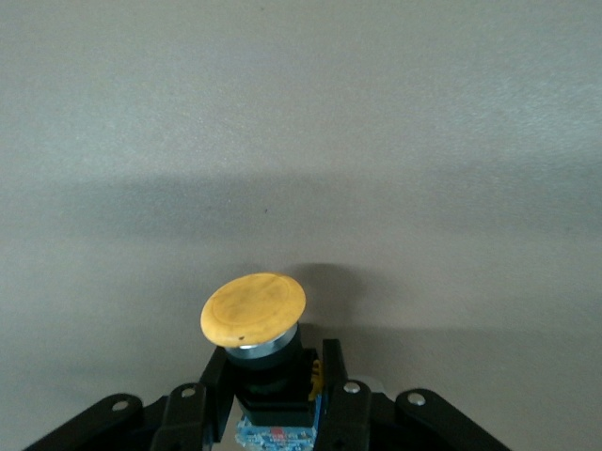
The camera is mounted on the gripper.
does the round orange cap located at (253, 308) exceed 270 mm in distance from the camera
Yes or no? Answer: no
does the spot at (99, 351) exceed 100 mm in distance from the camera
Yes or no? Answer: yes
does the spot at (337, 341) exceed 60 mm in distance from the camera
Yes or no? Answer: yes
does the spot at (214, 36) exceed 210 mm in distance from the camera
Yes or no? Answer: no
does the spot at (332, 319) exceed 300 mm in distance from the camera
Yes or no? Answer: no
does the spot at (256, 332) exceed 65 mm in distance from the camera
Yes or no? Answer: yes
